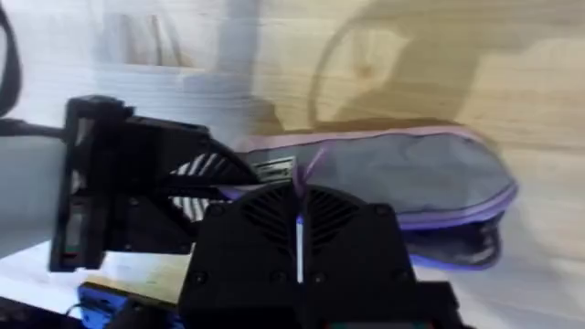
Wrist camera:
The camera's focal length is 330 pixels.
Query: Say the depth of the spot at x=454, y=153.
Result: Around 9 inches.
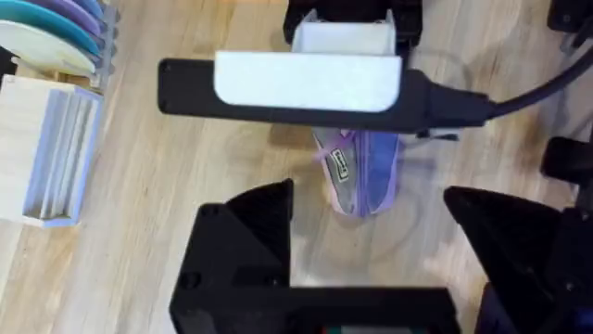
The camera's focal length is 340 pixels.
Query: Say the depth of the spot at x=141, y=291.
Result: Around 18 inches.
